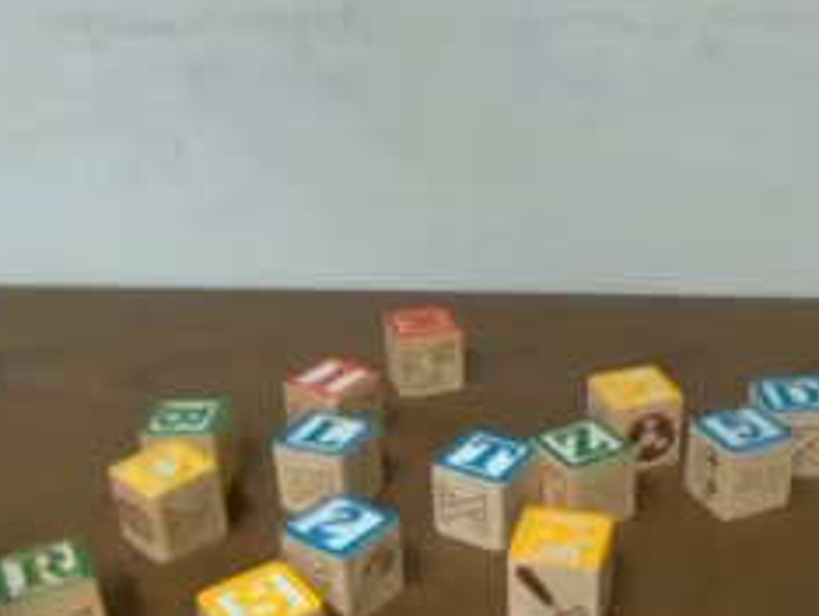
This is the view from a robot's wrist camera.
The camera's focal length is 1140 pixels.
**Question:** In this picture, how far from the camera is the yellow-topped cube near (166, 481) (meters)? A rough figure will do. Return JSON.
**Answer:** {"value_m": 0.41}

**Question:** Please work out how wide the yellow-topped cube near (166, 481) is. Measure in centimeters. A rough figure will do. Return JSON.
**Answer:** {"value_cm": 4}

